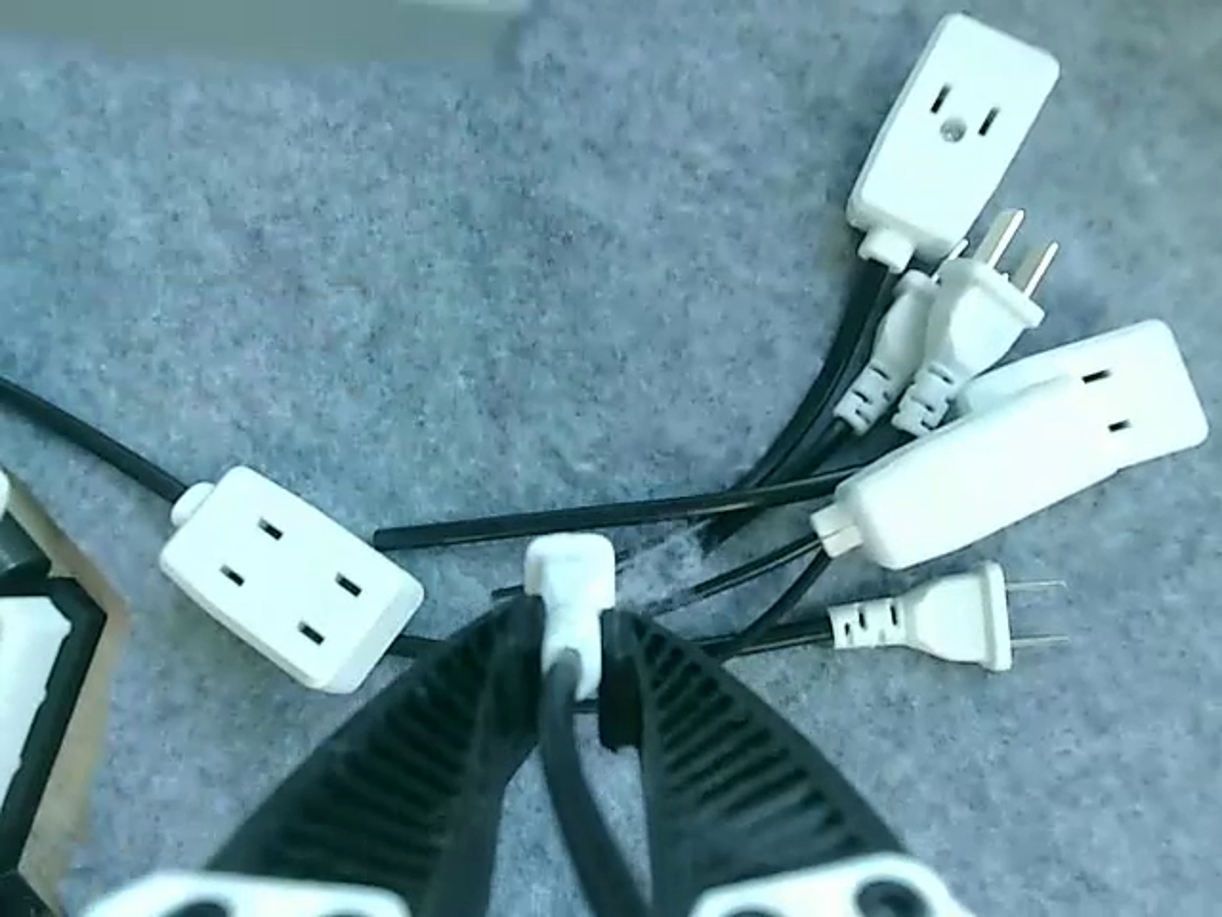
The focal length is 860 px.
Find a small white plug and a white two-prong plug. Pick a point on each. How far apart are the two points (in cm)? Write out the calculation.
Small white plug: at (982, 310), depth ≈ 18.5 cm
White two-prong plug: at (951, 619), depth ≈ 19.1 cm
Offset across the image ≈ 6.8 cm
Depth offset = 19.1 − 18.5 = 0.6 cm
Distance = √(offset across the image² + depth offset²) = √(6.8² + 0.6²) = 6.8 cm
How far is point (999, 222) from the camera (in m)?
0.190
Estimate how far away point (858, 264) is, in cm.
21.1
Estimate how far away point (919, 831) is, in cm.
19.4
